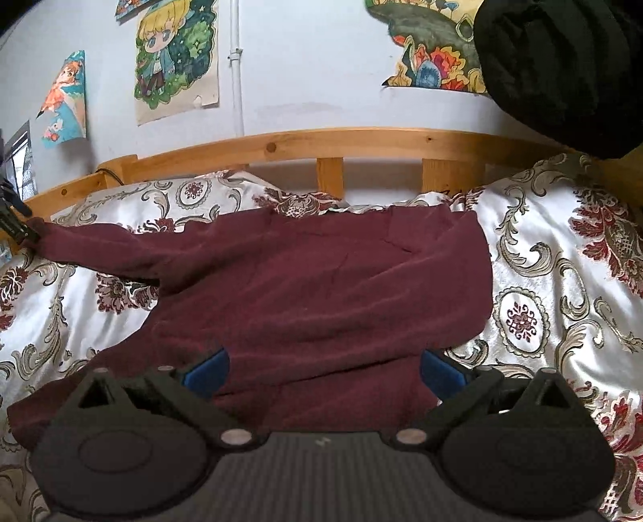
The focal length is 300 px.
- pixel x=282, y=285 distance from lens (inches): 13
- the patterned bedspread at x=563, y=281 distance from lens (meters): 0.24
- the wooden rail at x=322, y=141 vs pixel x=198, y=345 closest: pixel x=198, y=345
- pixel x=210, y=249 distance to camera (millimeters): 404
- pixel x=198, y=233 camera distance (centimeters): 43
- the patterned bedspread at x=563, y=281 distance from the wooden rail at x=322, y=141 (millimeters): 440
